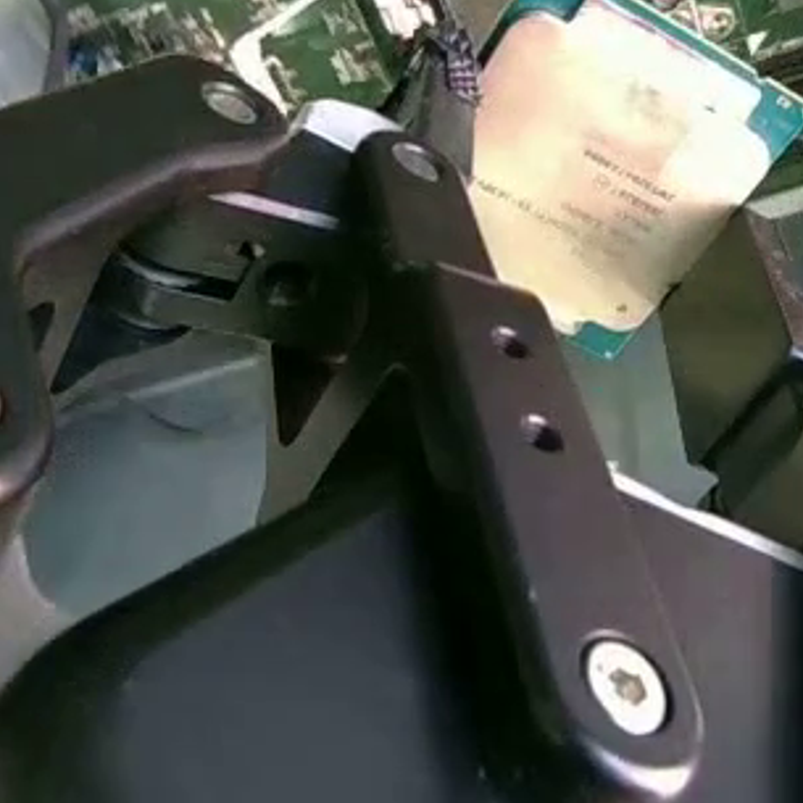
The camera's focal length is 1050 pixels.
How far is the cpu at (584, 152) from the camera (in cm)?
16.2
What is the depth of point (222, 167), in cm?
10.1
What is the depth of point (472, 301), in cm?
9.2
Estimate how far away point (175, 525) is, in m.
0.314
